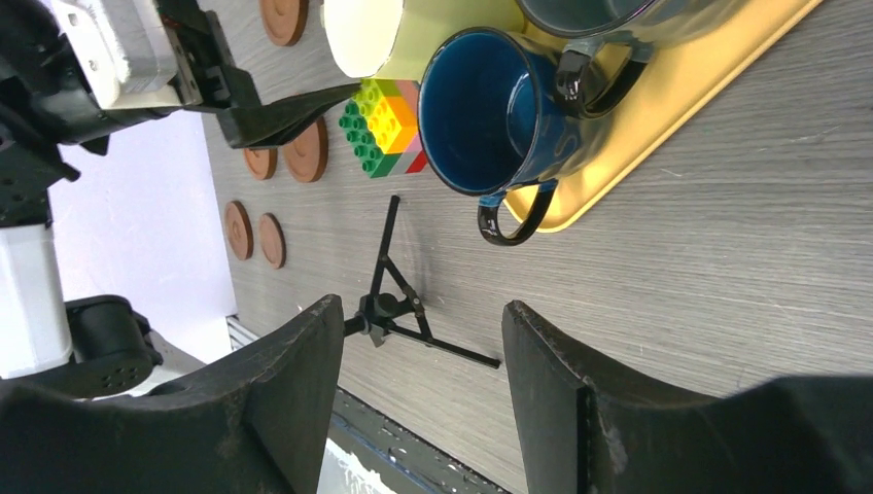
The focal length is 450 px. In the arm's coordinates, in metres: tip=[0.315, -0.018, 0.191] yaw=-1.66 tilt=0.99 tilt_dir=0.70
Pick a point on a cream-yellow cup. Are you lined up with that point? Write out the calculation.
Cream-yellow cup: pixel (386, 33)
Spot straight below the gripper: (645, 232)
Gap right in the image ≈ -0.101 m
Gap up in the image ≈ 0.110 m
Image right, in the arm's axes = (cos(yaw), sin(yaw)) = (cos(-1.66), sin(-1.66)) = (-0.089, -0.996)
Image up, in the arm's axes = (-sin(yaw), cos(yaw)) = (0.996, -0.089)
Move = gap right * image right + gap up * image up = -0.101 * (-0.089, -0.996) + 0.110 * (0.996, -0.089) = (0.119, 0.091) m
Goal = tip + move = (0.315, -0.018) + (0.119, 0.091) = (0.434, 0.073) m
Distance to move = sqrt(0.119^2 + 0.091^2) = 0.150 m
Lined up (within 0.02 m)? 0.150 >= 0.02, so no
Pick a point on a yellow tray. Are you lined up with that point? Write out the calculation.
Yellow tray: pixel (668, 97)
Spot straight below the gripper: (645, 232)
Gap right in the image ≈ 0.006 m
Gap up in the image ≈ 0.078 m
Image right, in the arm's axes = (cos(yaw), sin(yaw)) = (cos(-1.66), sin(-1.66)) = (-0.089, -0.996)
Image up, in the arm's axes = (-sin(yaw), cos(yaw)) = (0.996, -0.089)
Move = gap right * image right + gap up * image up = 0.006 * (-0.089, -0.996) + 0.078 * (0.996, -0.089) = (0.077, -0.013) m
Goal = tip + move = (0.315, -0.018) + (0.077, -0.013) = (0.392, -0.031) m
Distance to move = sqrt(0.077^2 + (-0.013)^2) = 0.078 m
Lined up (within 0.02 m)? 0.078 >= 0.02, so no
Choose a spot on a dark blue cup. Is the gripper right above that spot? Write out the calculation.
Dark blue cup: pixel (501, 139)
Spot straight below the gripper: (645, 232)
Gap right in the image ≈ -0.090 m
Gap up in the image ≈ 0.055 m
Image right, in the arm's axes = (cos(yaw), sin(yaw)) = (cos(-1.66), sin(-1.66)) = (-0.089, -0.996)
Image up, in the arm's axes = (-sin(yaw), cos(yaw)) = (0.996, -0.089)
Move = gap right * image right + gap up * image up = -0.090 * (-0.089, -0.996) + 0.055 * (0.996, -0.089) = (0.063, 0.085) m
Goal = tip + move = (0.315, -0.018) + (0.063, 0.085) = (0.378, 0.067) m
Distance to move = sqrt(0.063^2 + 0.085^2) = 0.106 m
Lined up (within 0.02 m)? 0.106 >= 0.02, so no
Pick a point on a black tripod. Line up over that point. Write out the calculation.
Black tripod: pixel (374, 323)
Spot straight below the gripper: (645, 232)
Gap right in the image ≈ -0.205 m
Gap up in the image ≈ -0.106 m
Image right, in the arm's axes = (cos(yaw), sin(yaw)) = (cos(-1.66), sin(-1.66)) = (-0.089, -0.996)
Image up, in the arm's axes = (-sin(yaw), cos(yaw)) = (0.996, -0.089)
Move = gap right * image right + gap up * image up = -0.205 * (-0.089, -0.996) + (-0.106) * (0.996, -0.089) = (-0.087, 0.214) m
Goal = tip + move = (0.315, -0.018) + (-0.087, 0.214) = (0.228, 0.196) m
Distance to move = sqrt((-0.087)^2 + 0.214^2) = 0.231 m
Lined up before the move (within 0.02 m)? 0.231 >= 0.02, so no
